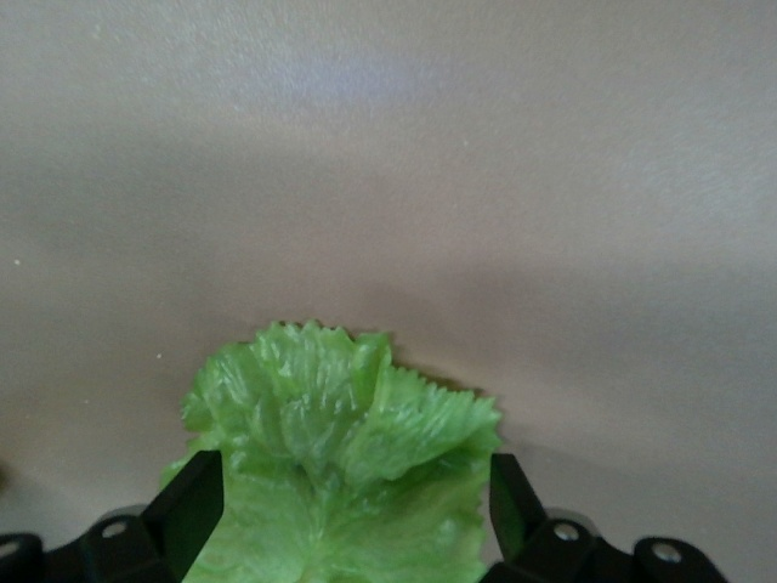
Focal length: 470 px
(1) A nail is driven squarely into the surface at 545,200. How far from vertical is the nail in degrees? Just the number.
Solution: 0
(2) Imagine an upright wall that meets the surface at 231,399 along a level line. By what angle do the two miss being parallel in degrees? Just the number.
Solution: 84
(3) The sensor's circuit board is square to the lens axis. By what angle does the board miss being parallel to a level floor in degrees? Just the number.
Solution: 16
